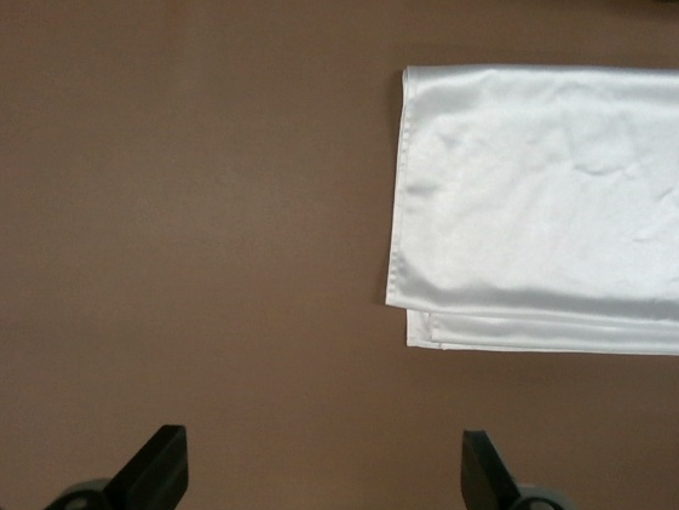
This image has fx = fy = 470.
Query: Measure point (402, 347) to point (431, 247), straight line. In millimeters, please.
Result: roughly 136 millimeters
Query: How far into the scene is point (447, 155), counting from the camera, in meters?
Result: roughly 0.604 meters
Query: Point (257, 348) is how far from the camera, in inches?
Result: roughly 24.8 inches
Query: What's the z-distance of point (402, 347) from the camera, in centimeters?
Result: roughly 61.6 centimeters
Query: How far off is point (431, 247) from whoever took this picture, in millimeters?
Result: roughly 607 millimeters
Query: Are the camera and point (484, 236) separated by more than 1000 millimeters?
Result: no
